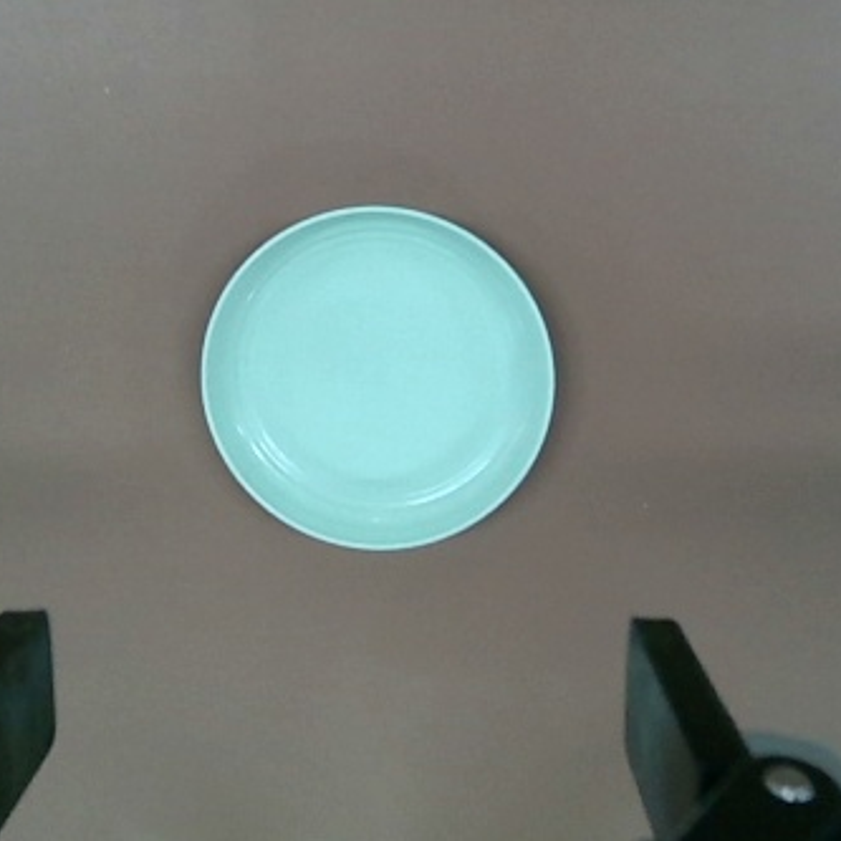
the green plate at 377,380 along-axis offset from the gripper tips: 15.8 in
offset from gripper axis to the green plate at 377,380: left by 0.2 in; down by 1.7 in
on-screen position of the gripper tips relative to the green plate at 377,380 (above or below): below
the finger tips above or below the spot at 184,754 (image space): above
